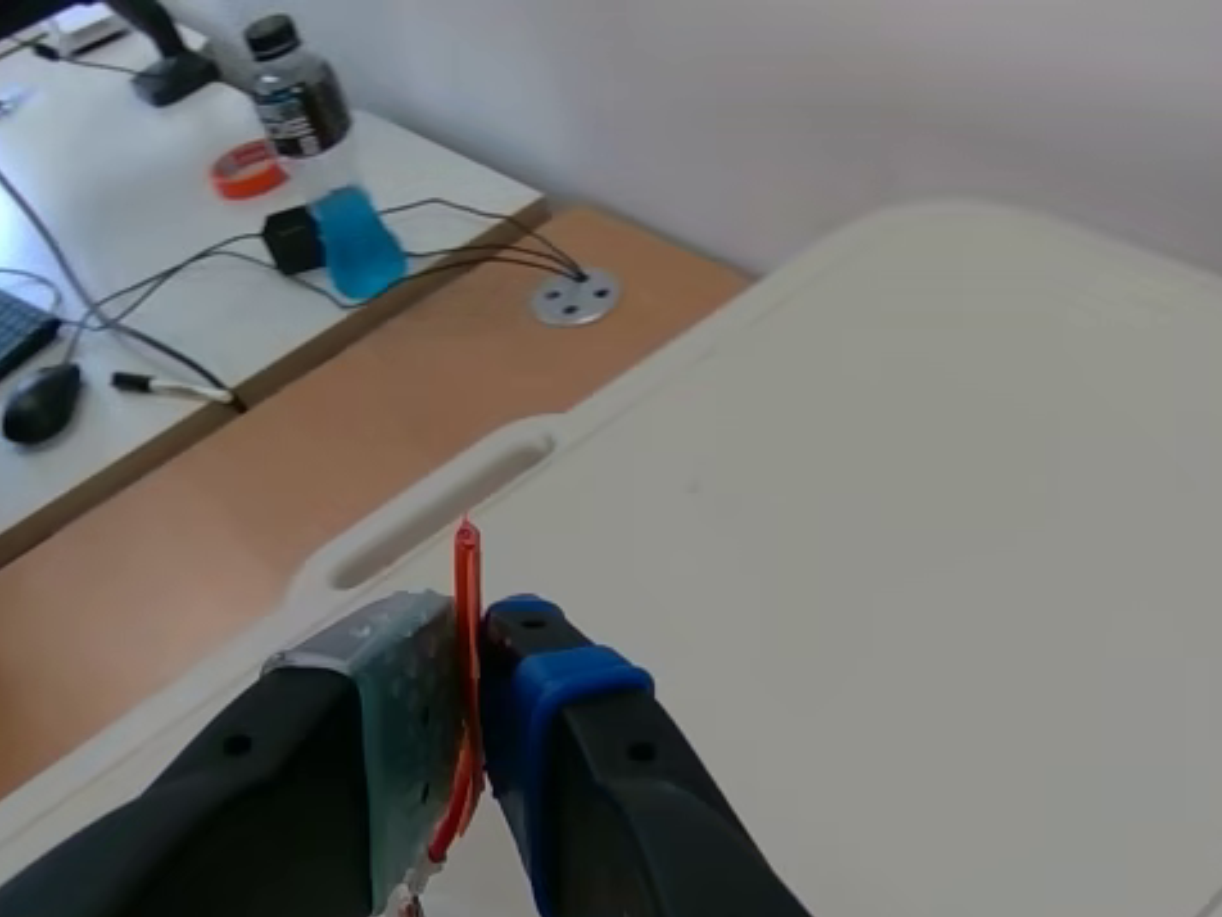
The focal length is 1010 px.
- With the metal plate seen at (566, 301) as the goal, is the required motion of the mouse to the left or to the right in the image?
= right
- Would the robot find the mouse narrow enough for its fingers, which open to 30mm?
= No
